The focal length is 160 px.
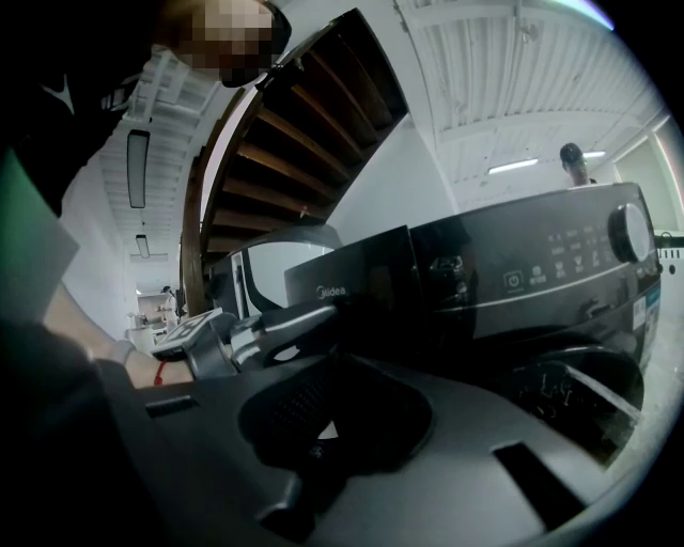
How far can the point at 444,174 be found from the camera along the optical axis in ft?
5.35

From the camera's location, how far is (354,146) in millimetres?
1400

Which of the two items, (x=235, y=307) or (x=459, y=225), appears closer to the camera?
(x=459, y=225)

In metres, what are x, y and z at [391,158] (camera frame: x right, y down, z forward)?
(0.547, -1.297, 1.537)

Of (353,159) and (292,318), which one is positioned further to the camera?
(353,159)

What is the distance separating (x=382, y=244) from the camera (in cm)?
16.1

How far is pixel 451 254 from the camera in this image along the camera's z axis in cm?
14.1

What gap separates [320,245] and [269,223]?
3.849 ft

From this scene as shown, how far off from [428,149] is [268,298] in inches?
81.73

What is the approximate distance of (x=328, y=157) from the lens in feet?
4.45

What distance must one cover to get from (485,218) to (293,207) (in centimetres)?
162.4

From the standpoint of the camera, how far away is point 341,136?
3.997 feet

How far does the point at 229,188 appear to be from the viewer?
0.96 meters

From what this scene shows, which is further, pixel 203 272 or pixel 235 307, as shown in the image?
pixel 203 272

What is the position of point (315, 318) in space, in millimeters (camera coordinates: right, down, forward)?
(-26, 44, 153)

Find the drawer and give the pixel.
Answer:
(347, 280)

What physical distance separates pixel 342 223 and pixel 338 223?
57 millimetres

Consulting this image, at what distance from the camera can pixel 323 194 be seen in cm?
163.8
